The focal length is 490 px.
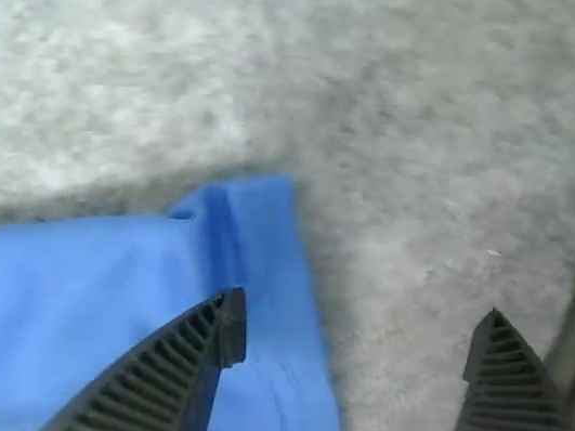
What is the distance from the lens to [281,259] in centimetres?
14.0

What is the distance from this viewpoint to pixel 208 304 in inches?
4.66

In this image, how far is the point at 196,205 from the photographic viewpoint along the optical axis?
133mm

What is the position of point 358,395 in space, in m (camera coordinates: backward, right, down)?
(-0.162, 0.024, 0.060)

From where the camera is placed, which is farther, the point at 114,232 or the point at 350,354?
the point at 350,354

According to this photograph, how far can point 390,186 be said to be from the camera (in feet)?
0.486

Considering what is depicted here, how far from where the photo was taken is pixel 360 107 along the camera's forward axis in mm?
144

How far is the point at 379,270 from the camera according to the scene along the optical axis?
153 millimetres

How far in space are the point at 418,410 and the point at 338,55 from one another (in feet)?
0.382

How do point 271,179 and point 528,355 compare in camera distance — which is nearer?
point 528,355

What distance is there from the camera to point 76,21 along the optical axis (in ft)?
0.455

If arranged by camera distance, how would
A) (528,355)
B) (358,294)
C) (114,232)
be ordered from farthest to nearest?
1. (358,294)
2. (114,232)
3. (528,355)

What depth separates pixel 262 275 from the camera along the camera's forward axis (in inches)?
5.46

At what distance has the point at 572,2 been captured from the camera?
0.453 ft

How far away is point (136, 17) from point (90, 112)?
3.0 cm

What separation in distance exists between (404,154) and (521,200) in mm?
38

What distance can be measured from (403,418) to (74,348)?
0.351 ft

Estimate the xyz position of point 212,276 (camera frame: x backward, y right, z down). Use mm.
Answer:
(-135, -21, 17)

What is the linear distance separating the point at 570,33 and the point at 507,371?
0.324 ft

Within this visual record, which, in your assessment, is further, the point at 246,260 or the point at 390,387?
the point at 390,387

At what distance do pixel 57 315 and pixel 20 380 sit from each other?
0.024 meters

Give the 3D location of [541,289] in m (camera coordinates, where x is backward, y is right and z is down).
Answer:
(-0.154, 0.079, 0.023)

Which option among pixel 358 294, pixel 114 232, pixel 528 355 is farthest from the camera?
pixel 358 294
